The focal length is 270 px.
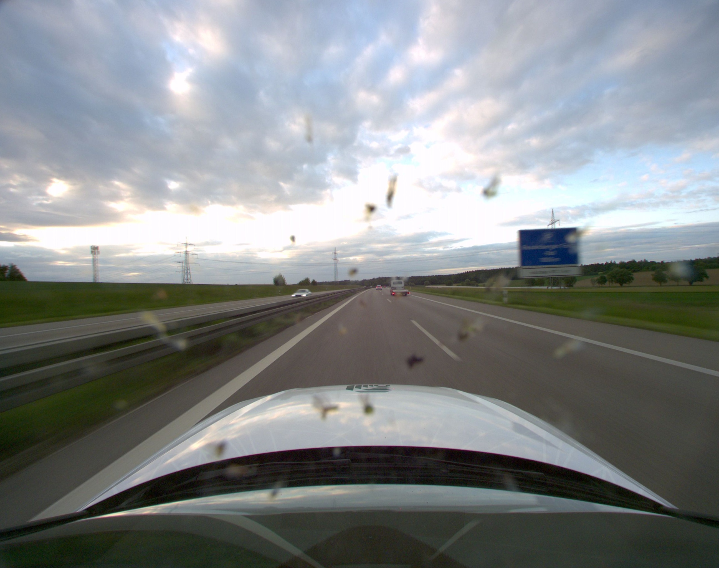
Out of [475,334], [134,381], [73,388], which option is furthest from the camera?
[475,334]

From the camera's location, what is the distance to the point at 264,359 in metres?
5.61

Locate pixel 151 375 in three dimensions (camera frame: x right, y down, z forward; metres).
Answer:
(-3.55, 1.53, 4.48)

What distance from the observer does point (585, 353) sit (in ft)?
18.8

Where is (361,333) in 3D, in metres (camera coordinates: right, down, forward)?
(-0.09, 1.59, 8.52)

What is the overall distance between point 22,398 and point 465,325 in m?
10.2

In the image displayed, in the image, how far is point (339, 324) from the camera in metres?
10.6

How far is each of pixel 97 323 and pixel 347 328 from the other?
15.7 meters

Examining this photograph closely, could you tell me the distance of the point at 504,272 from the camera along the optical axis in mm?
18554

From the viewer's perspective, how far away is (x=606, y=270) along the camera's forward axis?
663 inches

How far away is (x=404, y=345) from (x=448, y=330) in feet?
8.87

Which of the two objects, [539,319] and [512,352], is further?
[539,319]

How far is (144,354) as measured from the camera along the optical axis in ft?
13.8

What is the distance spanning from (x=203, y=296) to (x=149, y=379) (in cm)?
3852

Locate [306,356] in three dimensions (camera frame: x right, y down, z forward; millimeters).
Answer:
(-1252, 1590, 5822)

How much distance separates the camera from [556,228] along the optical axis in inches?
706

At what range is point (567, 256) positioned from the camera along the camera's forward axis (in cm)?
1791

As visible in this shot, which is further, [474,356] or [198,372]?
[474,356]

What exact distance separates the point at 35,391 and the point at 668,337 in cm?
1239

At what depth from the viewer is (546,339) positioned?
23.4 feet

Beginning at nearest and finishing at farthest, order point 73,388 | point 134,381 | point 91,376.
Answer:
point 73,388
point 91,376
point 134,381

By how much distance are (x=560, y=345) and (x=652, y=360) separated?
1501 millimetres

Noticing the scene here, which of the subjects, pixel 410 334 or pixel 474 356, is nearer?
pixel 474 356
